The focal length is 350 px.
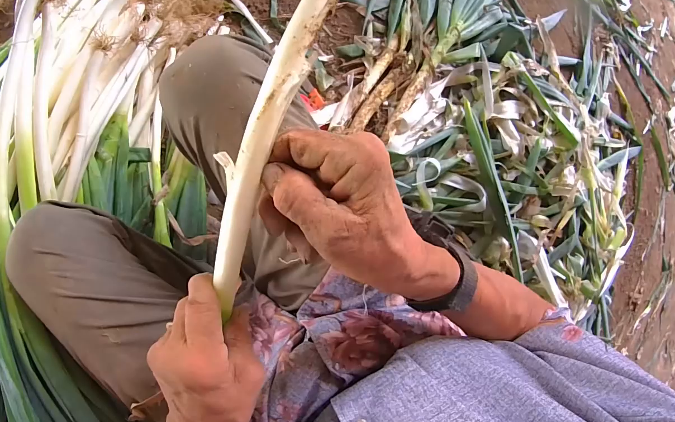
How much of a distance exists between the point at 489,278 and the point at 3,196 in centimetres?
50.7

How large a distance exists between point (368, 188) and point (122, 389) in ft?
1.064

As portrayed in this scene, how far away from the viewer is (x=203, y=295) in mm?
199

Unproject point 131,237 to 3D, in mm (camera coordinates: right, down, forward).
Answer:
(-249, 33, 365)

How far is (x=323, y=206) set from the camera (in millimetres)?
171

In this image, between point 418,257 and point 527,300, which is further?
point 527,300

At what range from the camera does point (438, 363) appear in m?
0.234

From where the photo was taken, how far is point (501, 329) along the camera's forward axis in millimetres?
259

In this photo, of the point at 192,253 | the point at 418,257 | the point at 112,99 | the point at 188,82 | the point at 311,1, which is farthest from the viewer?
the point at 192,253

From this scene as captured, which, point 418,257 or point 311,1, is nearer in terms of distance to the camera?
point 311,1

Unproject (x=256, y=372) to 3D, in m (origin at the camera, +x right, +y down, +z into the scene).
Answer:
(-0.050, 0.105, 0.200)

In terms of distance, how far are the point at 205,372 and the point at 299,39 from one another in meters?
0.189

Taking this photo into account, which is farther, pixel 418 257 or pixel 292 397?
pixel 292 397

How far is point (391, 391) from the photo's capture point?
214 millimetres

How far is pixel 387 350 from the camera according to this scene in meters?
0.291

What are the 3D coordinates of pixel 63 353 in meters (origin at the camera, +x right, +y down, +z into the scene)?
(-0.327, 0.177, 0.291)

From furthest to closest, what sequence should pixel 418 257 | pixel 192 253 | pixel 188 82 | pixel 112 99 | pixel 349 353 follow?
1. pixel 192 253
2. pixel 112 99
3. pixel 349 353
4. pixel 188 82
5. pixel 418 257

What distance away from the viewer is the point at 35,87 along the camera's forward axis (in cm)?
29.3

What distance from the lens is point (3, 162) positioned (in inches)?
9.98

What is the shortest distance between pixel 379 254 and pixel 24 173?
0.431 m

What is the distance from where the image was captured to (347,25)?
70.5cm

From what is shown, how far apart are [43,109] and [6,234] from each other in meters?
0.171

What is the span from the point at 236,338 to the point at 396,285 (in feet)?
0.366
